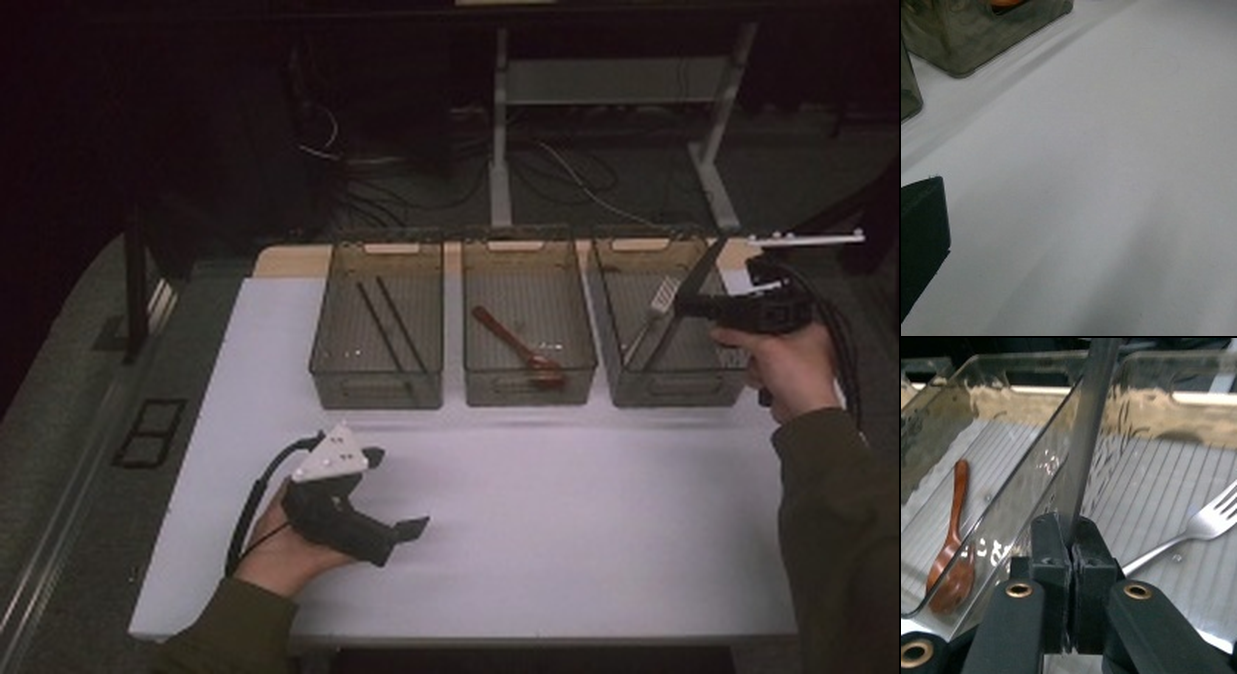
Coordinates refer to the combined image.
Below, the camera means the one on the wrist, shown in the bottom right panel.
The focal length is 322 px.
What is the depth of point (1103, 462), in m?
0.270
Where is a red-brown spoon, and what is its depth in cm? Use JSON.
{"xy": [956, 559], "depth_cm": 19.1}
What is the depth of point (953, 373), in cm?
37.3
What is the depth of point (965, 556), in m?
0.197
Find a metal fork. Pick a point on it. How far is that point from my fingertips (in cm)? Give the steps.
Where the fingertips would meet: at (1052, 533), depth ≈ 11.2 cm
Metal fork: at (1224, 515), depth ≈ 23.3 cm
Ahead = object depth − fingertip depth = 23.3 − 11.2 = 12.1 cm
Right of the fingertips ≈ 13.5 cm
Down from the fingertips ≈ -0.6 cm
Total distance = √(ahead² + right² + down²) = √(12.1² + 13.5² + (-0.6)²) = 18.1 cm
